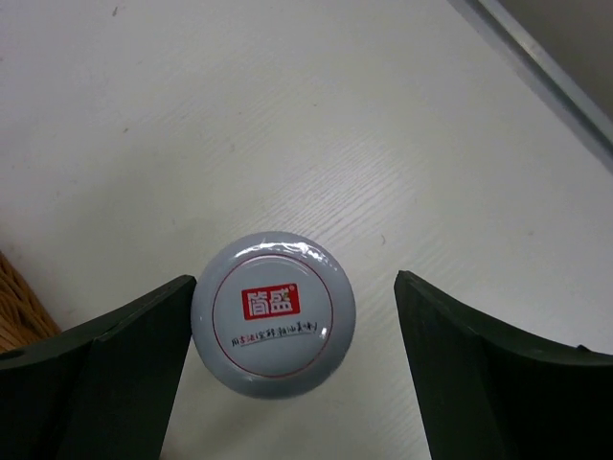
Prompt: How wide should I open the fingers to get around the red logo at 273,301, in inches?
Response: 0.4

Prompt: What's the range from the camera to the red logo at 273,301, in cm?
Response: 13.4

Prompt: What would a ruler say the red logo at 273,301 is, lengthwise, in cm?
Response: 1.9

